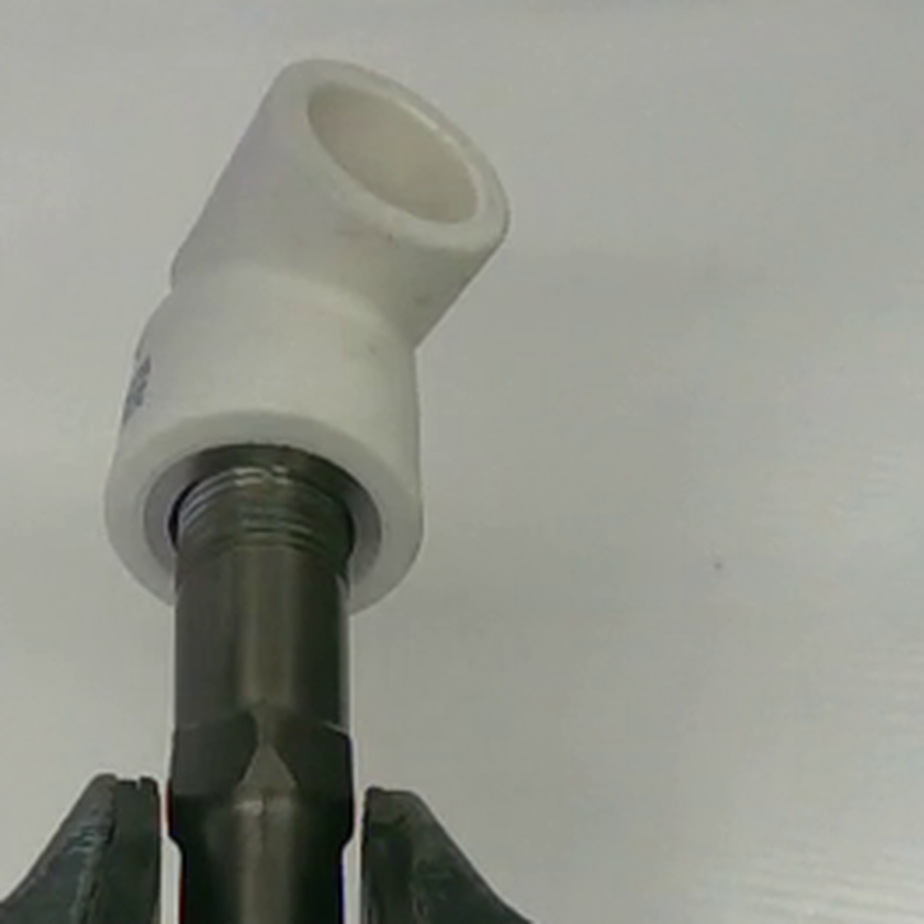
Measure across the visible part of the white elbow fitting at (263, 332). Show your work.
Real span ≈ 3.3 cm
Opposite edges: (161, 304), (410, 373)
Apparent span = √((410 - 161)² + (373 - 304)²) = 258 px
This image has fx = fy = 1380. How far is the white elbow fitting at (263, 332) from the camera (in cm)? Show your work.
Depth = focal length × real span / apparent span = 1380 × 3.3 / 258 = 17.7 cm
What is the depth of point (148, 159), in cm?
48.4
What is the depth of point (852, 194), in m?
0.381
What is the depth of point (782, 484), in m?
0.367
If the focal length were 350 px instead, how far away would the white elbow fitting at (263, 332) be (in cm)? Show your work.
Depth = focal length × real span / apparent span = 350 × 3.3 / 258 = 4.5 cm
